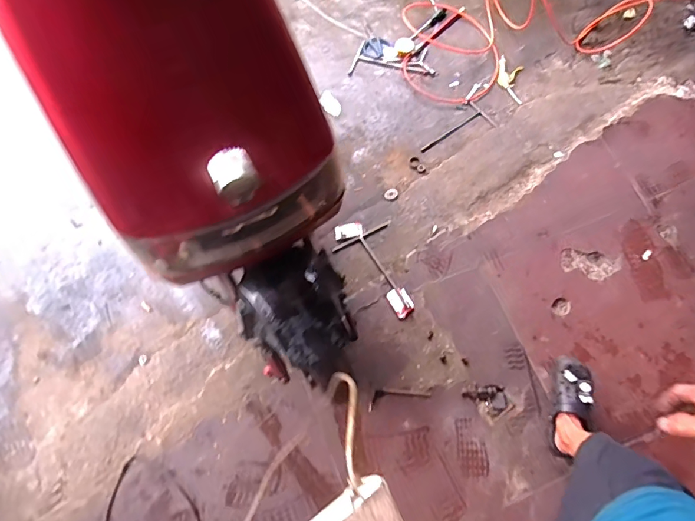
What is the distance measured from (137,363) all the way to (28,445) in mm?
348

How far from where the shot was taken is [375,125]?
1.620 m

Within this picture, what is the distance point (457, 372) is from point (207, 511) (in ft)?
2.439

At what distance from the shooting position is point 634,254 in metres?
1.315

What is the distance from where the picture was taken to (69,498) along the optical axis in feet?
3.929

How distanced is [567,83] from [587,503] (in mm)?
1522

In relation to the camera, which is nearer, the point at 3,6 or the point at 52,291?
the point at 3,6

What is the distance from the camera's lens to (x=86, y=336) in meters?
1.412

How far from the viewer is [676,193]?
137.4cm

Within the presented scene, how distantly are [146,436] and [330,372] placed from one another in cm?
59.3

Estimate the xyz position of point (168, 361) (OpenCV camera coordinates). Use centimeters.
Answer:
(-50.8, 28.9, 133.2)

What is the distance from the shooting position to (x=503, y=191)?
4.752 feet

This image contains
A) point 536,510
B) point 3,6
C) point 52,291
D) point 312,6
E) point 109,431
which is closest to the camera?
point 3,6

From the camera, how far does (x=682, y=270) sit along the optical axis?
51.32 inches

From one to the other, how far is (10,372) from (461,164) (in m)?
1.509

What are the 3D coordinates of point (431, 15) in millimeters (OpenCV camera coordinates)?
(339, -981, 1795)

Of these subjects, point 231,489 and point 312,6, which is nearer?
point 231,489

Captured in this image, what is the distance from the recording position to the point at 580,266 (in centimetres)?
132.9

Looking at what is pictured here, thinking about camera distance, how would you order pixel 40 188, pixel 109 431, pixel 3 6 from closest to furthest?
pixel 3 6, pixel 109 431, pixel 40 188

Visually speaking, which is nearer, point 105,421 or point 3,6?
point 3,6

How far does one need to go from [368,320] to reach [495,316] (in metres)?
0.369

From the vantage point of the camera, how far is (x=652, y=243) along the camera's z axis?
1.326m

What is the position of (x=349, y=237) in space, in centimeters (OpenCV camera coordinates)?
(1.1, -7.1, 142.2)
